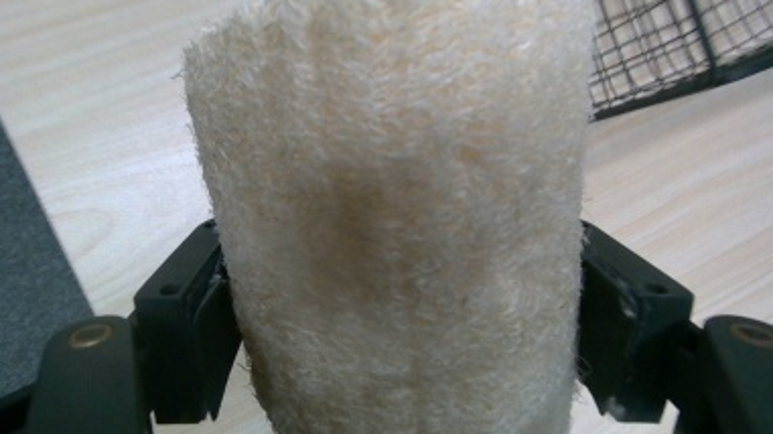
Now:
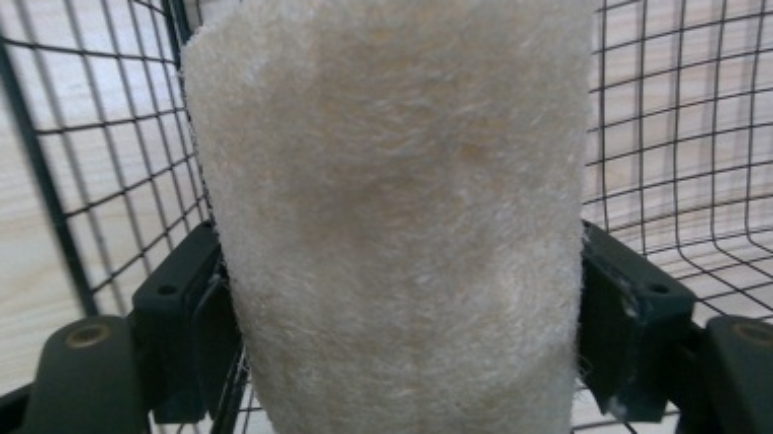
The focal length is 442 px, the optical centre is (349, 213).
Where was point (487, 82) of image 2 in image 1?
moved
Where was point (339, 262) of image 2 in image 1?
moved
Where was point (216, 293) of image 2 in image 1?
on the gripper
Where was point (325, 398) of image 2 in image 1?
moved
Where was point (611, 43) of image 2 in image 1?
out of view
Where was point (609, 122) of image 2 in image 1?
out of view
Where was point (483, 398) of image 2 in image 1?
moved
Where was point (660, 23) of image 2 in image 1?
out of view
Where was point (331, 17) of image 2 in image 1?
moved
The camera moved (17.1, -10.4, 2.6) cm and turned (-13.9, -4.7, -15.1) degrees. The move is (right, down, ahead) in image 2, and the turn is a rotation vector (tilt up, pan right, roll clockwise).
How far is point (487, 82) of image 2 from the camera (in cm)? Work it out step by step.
Same point in image 1: it moved, so can't triangulate
Estimated depth ≈ 5.0 cm
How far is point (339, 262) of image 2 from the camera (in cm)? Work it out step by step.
Same point in image 1: it moved, so can't triangulate
Estimated depth ≈ 5.8 cm
